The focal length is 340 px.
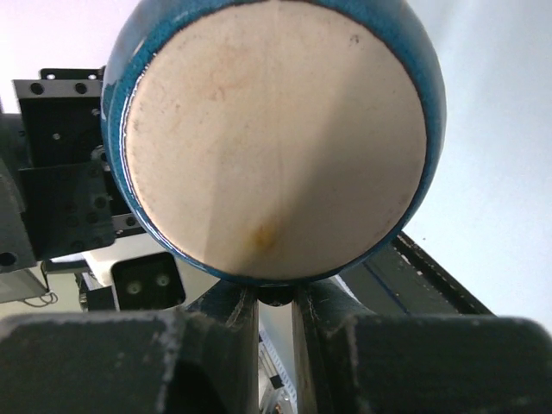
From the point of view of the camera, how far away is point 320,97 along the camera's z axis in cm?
7.1

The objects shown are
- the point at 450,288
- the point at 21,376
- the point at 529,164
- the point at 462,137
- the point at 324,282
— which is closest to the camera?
the point at 21,376

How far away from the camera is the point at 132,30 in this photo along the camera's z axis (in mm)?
68

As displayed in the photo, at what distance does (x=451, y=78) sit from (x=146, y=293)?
0.352 meters

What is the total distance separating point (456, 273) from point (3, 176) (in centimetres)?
39.5

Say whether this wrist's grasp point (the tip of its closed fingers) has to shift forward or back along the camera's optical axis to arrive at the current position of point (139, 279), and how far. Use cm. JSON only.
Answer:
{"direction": "forward", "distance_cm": 7.1}

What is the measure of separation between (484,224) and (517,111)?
10.9cm

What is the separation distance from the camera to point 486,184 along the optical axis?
33.0 centimetres

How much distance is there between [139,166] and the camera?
0.247ft

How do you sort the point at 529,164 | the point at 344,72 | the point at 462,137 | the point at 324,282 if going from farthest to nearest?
the point at 462,137
the point at 529,164
the point at 324,282
the point at 344,72

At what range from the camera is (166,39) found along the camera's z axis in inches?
2.51

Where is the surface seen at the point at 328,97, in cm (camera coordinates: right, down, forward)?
(1.0, -2.4, 7.1)

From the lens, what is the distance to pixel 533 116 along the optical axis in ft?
0.944

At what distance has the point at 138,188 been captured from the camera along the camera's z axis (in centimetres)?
7.8

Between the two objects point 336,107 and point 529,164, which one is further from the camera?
point 529,164

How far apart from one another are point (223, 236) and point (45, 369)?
2.18 inches

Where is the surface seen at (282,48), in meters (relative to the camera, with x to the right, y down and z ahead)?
(0.000, -0.031, 0.065)

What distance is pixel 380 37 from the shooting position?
0.066 m

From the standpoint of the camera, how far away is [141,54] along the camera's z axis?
2.53 inches

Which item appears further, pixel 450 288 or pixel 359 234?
pixel 450 288

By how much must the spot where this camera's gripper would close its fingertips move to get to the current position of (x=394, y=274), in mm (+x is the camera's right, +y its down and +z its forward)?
(153, 70, 296)

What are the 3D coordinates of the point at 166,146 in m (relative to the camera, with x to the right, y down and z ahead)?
(-0.025, -0.014, 0.073)

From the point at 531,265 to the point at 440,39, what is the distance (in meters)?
0.244

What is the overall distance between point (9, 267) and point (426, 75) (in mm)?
202

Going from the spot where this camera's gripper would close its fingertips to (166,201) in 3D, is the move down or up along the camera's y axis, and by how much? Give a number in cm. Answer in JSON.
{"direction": "up", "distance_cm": 1.9}

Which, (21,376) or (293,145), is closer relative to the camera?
(21,376)

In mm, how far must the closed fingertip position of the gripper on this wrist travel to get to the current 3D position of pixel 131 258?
124
